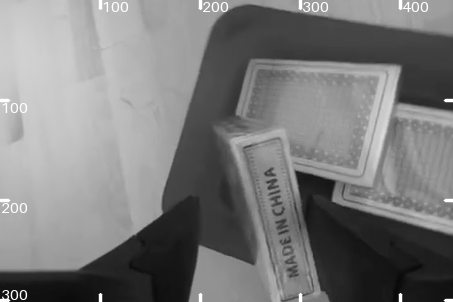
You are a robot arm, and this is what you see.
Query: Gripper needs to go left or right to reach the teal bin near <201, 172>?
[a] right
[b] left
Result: b
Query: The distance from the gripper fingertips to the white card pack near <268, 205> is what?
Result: 6 millimetres
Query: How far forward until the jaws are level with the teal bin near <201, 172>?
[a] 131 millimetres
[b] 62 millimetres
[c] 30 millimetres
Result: b
